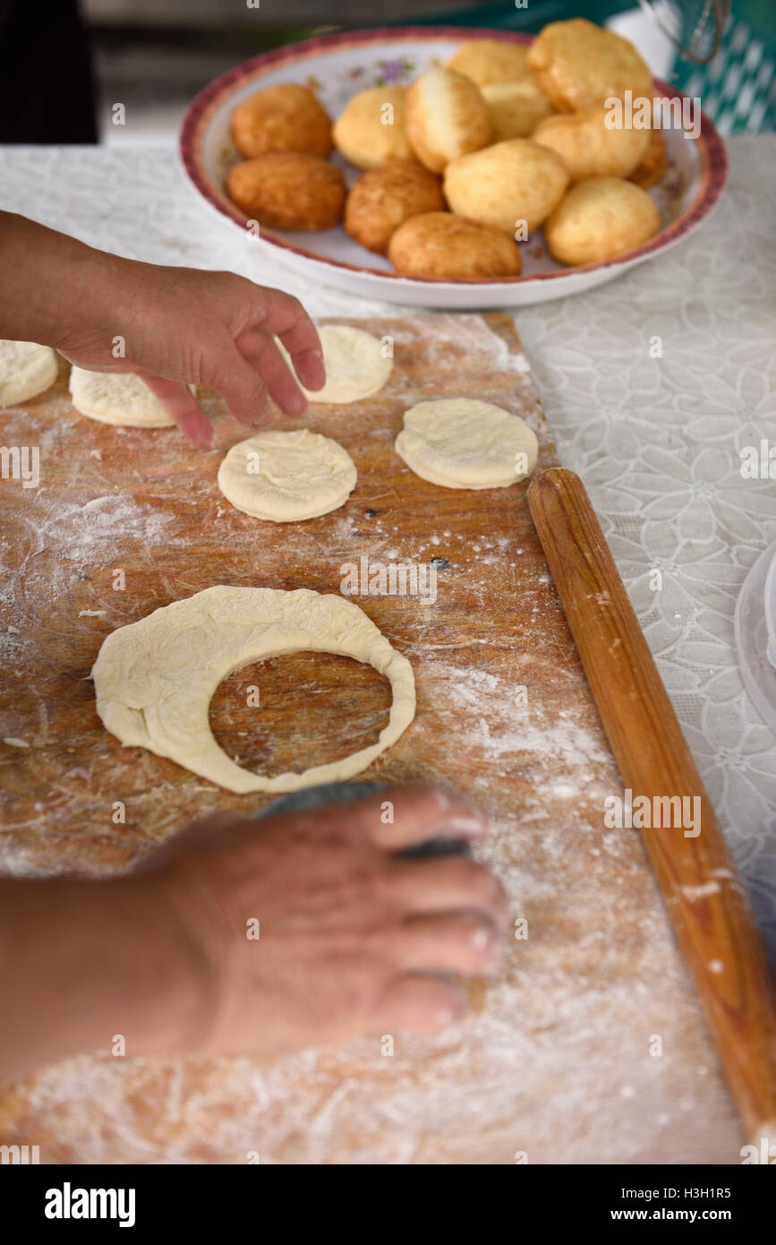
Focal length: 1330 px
How far from the camera would you say the uncooked dough round at (219, 645) is? Give it in centimetres. 76.3 cm
How far from the camera would you say the browned fried dough ball at (452, 248) is? Give it in centimetres. 95.8 cm
Okay, and how long is the uncooked dough round at (219, 645)? Give it in centimetres. 17.7 cm
